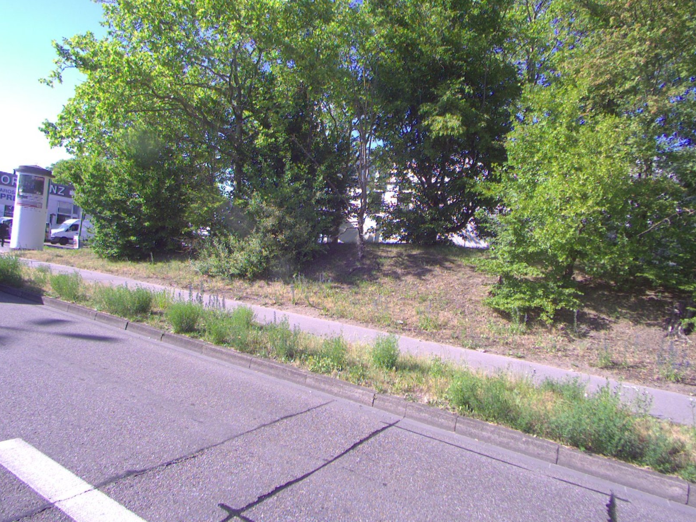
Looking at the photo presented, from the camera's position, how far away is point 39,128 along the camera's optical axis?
23060 mm

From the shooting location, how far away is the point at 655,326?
929 centimetres

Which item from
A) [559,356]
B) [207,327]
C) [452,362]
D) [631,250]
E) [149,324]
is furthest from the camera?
[631,250]

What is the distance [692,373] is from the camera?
25.4ft

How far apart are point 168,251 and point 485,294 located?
12573 mm

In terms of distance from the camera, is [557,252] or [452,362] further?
[557,252]

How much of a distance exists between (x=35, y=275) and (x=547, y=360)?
43.0 ft

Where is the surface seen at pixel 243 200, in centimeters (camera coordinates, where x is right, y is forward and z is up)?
(-408, 1666, 227)

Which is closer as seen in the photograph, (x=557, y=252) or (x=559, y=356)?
(x=559, y=356)

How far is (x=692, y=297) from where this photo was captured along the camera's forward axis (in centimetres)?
1023

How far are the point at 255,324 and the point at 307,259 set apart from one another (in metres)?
6.71

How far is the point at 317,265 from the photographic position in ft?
47.6

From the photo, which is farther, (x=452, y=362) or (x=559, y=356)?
(x=559, y=356)

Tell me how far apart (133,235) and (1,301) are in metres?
8.24

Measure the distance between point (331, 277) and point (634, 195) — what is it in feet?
26.3

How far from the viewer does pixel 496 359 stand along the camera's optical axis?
7970 millimetres

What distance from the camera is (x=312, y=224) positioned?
574 inches

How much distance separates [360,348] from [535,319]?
5.00 metres

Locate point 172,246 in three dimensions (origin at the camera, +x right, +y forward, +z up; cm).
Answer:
(-691, 1660, 53)

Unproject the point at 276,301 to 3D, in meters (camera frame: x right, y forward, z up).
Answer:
(-1.97, 11.60, -1.07)

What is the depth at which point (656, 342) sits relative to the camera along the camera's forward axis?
28.9ft

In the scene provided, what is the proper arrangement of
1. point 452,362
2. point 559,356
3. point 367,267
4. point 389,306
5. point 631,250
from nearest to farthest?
1. point 452,362
2. point 559,356
3. point 631,250
4. point 389,306
5. point 367,267

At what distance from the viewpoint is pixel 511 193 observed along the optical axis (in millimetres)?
11766
